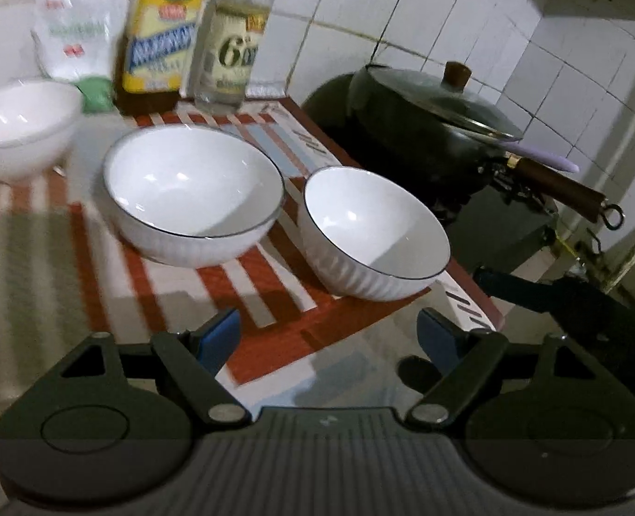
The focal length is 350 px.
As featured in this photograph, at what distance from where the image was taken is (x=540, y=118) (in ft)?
2.604

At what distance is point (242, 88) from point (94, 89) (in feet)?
0.613

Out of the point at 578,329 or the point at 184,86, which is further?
the point at 184,86

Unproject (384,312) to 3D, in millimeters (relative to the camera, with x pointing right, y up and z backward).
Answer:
(52, -43, -267)

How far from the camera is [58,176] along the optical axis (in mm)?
233

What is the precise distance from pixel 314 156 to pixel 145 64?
0.231m

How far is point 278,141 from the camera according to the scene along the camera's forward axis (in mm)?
407

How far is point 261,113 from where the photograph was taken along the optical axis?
0.447 meters

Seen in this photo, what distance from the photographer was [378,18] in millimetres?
477

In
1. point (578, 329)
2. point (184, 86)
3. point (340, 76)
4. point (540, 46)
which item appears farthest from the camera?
point (540, 46)

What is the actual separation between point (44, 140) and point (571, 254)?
105.9 cm

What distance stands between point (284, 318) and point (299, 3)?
43.1 cm

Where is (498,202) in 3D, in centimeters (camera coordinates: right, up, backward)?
(39.2, 11.4, -67.3)

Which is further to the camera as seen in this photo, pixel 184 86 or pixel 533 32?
pixel 533 32

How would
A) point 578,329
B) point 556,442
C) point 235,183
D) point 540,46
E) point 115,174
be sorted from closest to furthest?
1. point 556,442
2. point 578,329
3. point 115,174
4. point 235,183
5. point 540,46

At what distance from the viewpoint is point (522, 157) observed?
0.342 metres

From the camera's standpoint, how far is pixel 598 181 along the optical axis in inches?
27.64

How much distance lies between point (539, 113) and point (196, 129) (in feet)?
3.199

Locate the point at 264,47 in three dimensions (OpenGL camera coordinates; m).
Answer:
(-0.078, 0.299, -0.426)

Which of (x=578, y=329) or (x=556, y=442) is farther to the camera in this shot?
(x=578, y=329)

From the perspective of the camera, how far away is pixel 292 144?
41.5cm

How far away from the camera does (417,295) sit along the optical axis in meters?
0.293

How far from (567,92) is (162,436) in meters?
1.082
